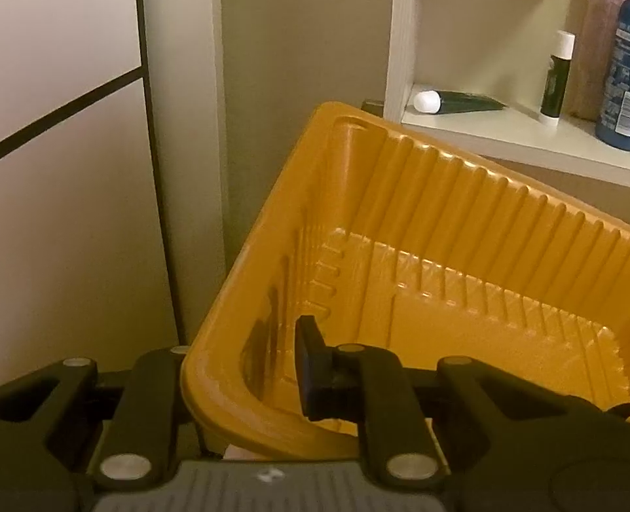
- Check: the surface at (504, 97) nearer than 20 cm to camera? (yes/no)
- no
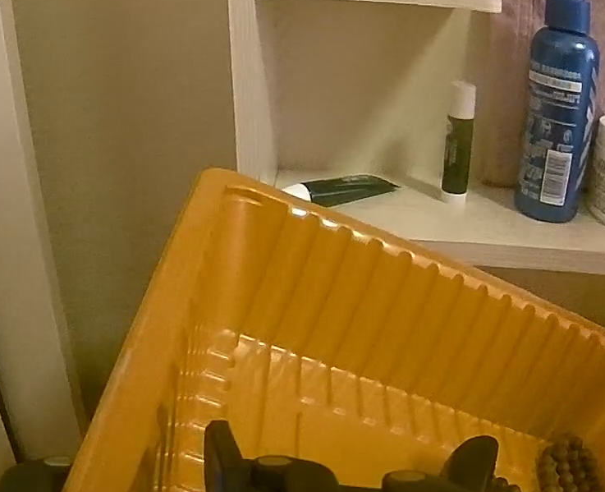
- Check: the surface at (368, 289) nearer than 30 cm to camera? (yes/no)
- yes
